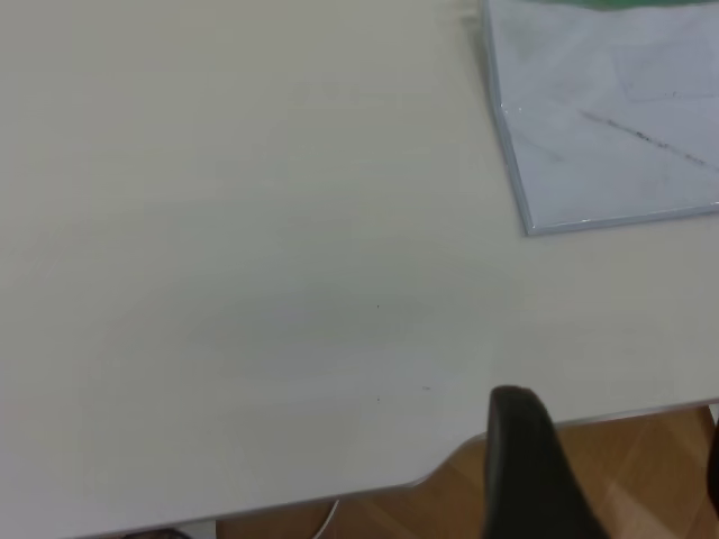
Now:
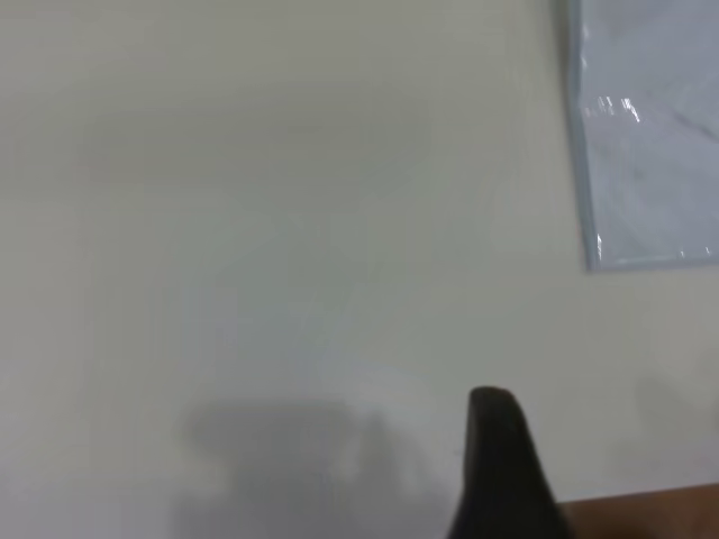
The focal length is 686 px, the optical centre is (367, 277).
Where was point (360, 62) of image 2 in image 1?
[317, 93]
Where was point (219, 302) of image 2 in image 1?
[206, 278]
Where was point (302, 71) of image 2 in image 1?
[271, 102]
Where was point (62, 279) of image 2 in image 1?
[70, 268]
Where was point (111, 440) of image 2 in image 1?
[111, 396]
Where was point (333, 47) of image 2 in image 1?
[295, 84]
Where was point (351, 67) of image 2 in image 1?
[310, 97]
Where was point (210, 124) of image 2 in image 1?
[196, 144]
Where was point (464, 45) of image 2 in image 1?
[402, 76]
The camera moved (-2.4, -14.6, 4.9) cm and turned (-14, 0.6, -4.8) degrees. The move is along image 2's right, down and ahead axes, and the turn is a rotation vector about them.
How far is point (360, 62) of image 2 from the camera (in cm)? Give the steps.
Match in image 1: (317, 93)
Lens distortion: small
With the camera's turn undone = (317, 93) rotated by (14, -0.6, 4.8) degrees = (329, -108)
Shift in y = -108 - 62 = -170 px
Pixels from centre = -108 - 277 = -385 px
Depth = (focal length * move down - pixels from centre * move ahead) / shift = (686 * (-14.6) - (-385) * 4.9) / (-170) = (-10015.6 - (-1886.5)) / (-170) = -8129.1 / (-170) = 47.8 cm
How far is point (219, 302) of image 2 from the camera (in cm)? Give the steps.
Match in image 1: (206, 278)
Lens distortion: small
With the camera's turn undone = (206, 278) rotated by (14, -0.6, 4.8) degrees = (201, 92)
Shift in y = 92 - 302 = -210 px
Pixels from centre = 92 - 277 = -185 px
Depth = (focal length * move down - pixels from centre * move ahead) / shift = (686 * (-14.6) - (-185) * 4.9) / (-210) = (-10015.6 - (-906.5)) / (-210) = -9109.1 / (-210) = 43.4 cm
